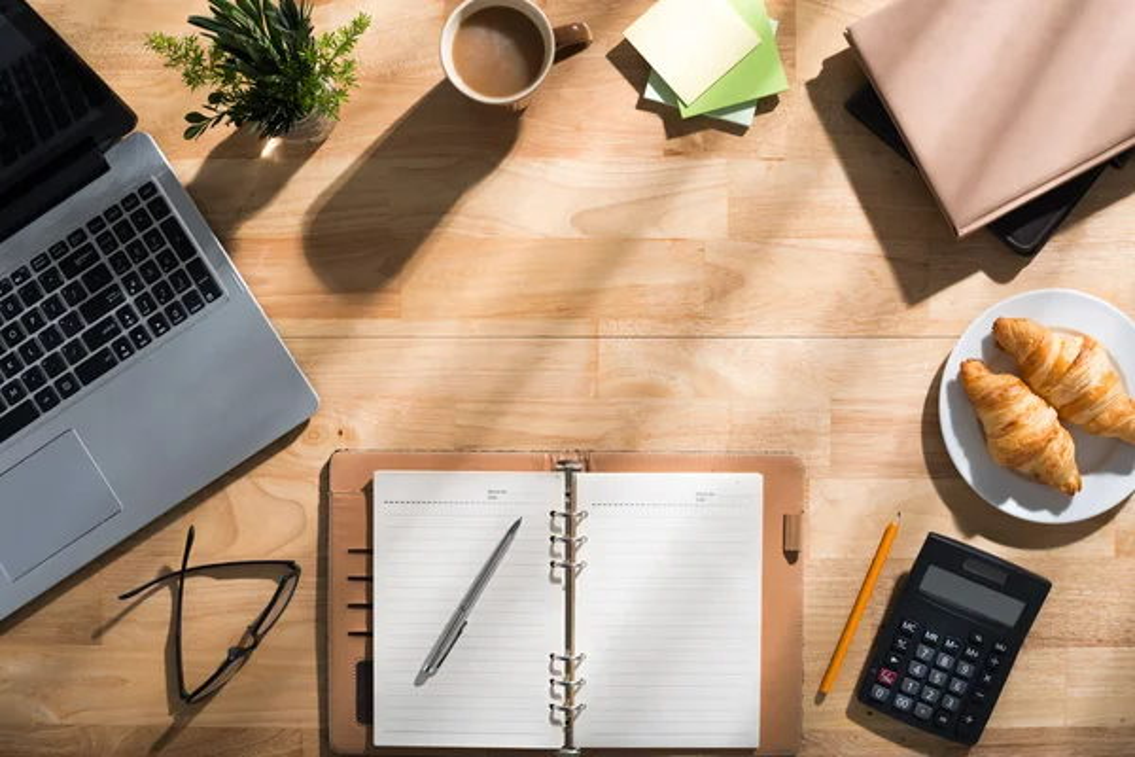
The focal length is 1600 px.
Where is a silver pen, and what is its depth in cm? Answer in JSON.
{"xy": [468, 606], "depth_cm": 122.0}
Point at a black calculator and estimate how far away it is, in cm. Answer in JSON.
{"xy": [952, 640], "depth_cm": 121.7}
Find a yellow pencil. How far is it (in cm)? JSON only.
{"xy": [859, 606], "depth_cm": 122.7}
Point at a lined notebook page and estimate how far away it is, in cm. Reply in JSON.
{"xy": [498, 625], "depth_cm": 122.4}
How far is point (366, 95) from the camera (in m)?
1.239
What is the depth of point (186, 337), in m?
1.193
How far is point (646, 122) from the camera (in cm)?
123.6
